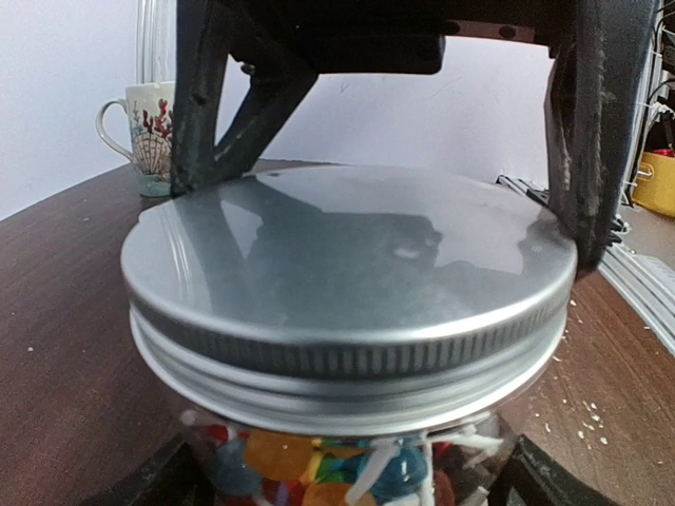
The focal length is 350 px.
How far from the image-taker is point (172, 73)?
0.616 m

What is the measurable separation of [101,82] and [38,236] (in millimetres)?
383

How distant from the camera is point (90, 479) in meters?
0.094

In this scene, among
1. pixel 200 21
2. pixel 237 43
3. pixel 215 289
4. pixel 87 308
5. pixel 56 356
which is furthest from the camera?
pixel 87 308

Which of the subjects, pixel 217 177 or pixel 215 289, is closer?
pixel 215 289

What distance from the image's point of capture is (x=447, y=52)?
536 millimetres

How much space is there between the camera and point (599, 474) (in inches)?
4.23

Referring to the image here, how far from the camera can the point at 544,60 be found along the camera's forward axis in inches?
20.12

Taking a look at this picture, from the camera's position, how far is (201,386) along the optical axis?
0.035 m

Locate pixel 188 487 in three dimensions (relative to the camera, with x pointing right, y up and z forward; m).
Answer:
(-0.044, -0.061, 0.078)

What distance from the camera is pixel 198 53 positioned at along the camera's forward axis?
73 mm

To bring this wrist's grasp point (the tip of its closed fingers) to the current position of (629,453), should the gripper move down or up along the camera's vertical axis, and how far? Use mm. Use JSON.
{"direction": "down", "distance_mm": 37}

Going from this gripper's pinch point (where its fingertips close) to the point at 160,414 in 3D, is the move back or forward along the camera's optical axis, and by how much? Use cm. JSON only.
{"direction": "forward", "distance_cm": 3.7}

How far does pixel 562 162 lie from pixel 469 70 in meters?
0.603

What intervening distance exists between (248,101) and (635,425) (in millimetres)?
232

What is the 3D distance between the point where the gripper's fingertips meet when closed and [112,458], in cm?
9.8

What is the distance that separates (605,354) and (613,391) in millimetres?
35

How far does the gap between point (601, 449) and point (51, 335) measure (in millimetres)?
299

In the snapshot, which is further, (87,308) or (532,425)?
(87,308)

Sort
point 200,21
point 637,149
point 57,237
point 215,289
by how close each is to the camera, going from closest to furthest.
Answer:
point 215,289, point 200,21, point 57,237, point 637,149

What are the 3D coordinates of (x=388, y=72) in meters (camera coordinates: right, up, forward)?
(0.016, 0.071, 0.117)

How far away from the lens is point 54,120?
15.54 inches

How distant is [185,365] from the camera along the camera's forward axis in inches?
1.42

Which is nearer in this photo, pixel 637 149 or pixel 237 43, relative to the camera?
pixel 237 43

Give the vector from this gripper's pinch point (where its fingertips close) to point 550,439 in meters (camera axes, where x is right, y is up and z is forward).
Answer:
(0.091, -0.026, 0.036)

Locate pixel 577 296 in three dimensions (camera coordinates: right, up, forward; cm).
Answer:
(18.6, -2.6, 24.3)

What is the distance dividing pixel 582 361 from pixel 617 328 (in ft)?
0.215
